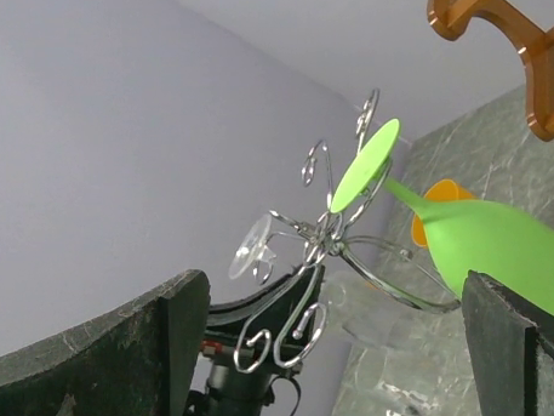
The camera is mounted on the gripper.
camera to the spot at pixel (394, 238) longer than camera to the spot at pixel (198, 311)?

yes

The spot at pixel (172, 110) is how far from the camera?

38.0 inches

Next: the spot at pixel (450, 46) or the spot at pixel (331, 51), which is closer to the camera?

the spot at pixel (450, 46)

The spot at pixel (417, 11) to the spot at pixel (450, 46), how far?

3.3 inches

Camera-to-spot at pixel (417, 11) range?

31.4 inches

